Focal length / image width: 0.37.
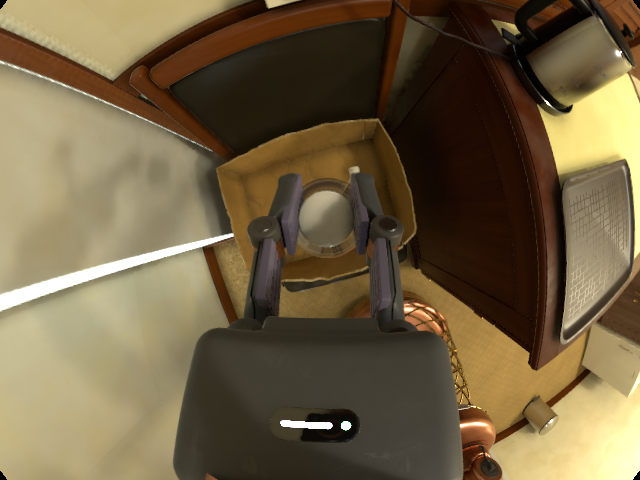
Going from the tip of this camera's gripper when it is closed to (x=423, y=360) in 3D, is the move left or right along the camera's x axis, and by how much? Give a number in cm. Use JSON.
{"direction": "right", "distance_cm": 2.1}

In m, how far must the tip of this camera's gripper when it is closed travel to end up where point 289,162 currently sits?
0.62

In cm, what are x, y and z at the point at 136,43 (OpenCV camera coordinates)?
(-29.5, -31.5, 20.3)

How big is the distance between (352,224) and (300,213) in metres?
0.03

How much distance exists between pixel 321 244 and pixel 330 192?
0.03m

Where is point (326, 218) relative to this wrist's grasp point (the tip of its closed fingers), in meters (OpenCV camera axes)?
(0.000, 0.009, -0.005)

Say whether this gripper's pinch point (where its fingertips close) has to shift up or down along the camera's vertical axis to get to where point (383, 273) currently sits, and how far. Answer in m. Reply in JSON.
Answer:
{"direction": "down", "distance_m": 0.033}

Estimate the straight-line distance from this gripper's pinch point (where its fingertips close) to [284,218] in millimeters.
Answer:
35

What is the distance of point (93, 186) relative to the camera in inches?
10.16

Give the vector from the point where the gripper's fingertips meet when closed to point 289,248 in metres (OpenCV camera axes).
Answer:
(-0.019, 0.025, -0.015)

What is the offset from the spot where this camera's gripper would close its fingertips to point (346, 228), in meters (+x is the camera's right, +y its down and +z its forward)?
(0.011, 0.015, -0.005)

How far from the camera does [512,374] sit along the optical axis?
1235 mm

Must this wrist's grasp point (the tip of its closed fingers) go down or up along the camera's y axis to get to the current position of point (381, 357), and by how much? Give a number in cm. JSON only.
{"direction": "down", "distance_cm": 4.9}

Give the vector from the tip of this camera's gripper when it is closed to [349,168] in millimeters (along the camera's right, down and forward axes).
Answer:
(82, -186, 530)

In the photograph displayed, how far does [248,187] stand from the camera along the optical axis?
723 millimetres

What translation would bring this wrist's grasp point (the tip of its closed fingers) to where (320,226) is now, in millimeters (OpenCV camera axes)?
(-3, 14, -5)

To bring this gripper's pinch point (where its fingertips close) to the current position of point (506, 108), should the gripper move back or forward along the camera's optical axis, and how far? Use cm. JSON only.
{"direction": "forward", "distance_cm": 12.4}

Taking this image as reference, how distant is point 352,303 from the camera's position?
1.22m

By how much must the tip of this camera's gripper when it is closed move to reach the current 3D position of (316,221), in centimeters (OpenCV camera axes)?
(-0.5, 1.1, -0.5)

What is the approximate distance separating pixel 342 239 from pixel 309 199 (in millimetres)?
28
